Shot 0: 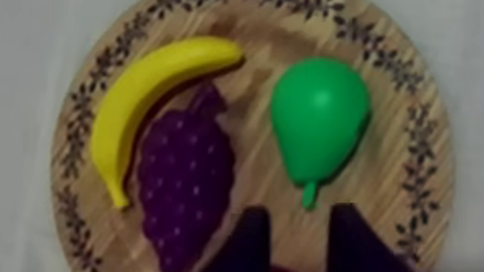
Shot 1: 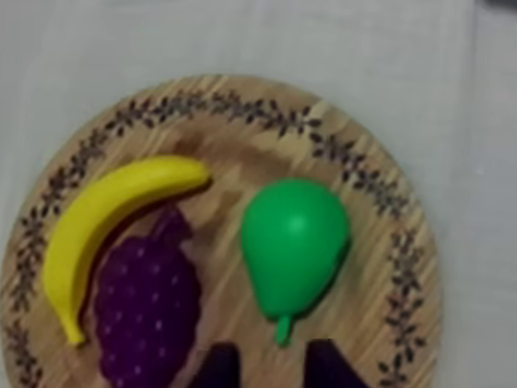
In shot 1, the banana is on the left.
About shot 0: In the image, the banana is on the left.
